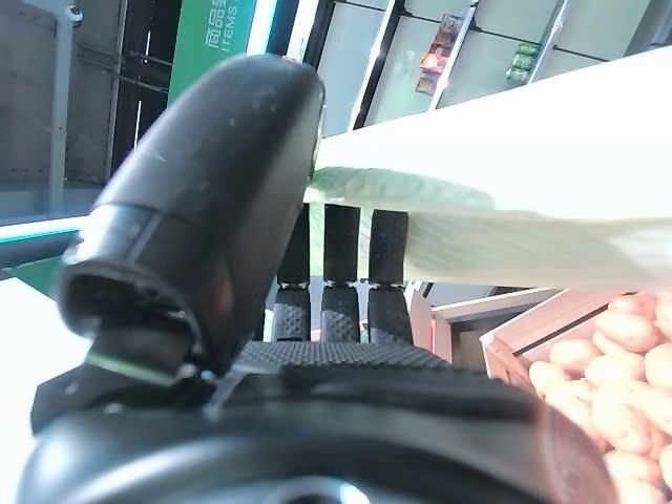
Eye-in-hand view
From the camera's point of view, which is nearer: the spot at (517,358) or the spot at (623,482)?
the spot at (623,482)
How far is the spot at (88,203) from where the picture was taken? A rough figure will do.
10 feet
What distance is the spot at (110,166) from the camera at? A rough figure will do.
10 feet
